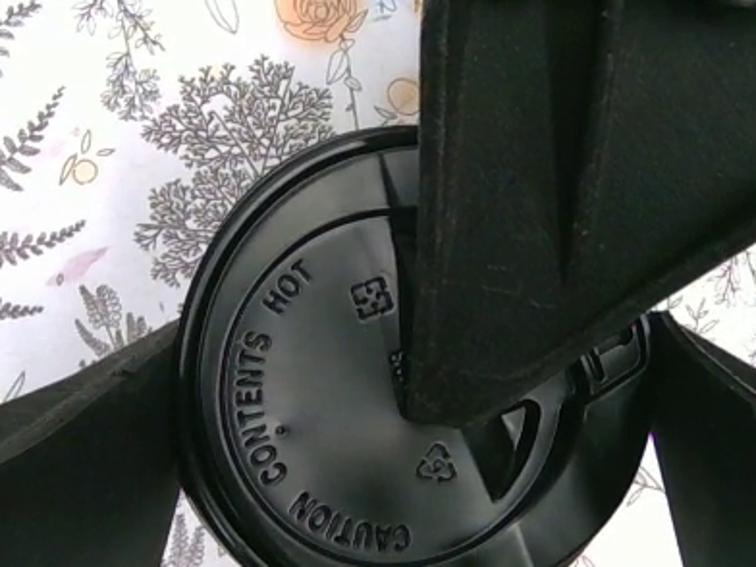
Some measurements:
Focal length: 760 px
sideways alignment to the lid near column 384, row 521 ... 0.6 cm left
sensor-to-lid near column 384, row 521 distance ... 12.8 cm
